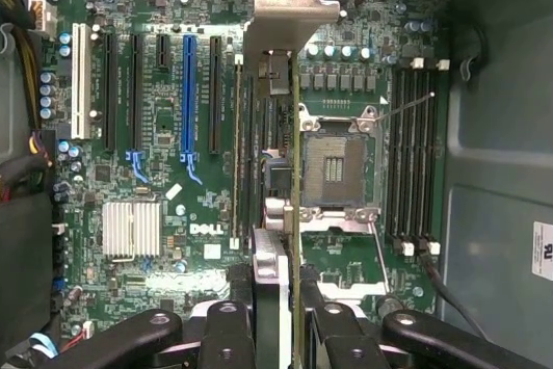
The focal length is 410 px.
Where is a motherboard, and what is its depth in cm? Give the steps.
Position in the image: (170, 162)
Edges: (57, 159), (443, 141)
Size in pixels = √((443 − 57)² + (159 − 141)²) = 386 px
Real size ≈ 30.5 cm
Depth = focal length × real size / size in pixels = 410 × 30.5 / 386 = 32.4 cm
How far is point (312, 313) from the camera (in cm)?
11.3
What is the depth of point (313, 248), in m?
0.33
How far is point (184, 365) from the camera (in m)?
0.10
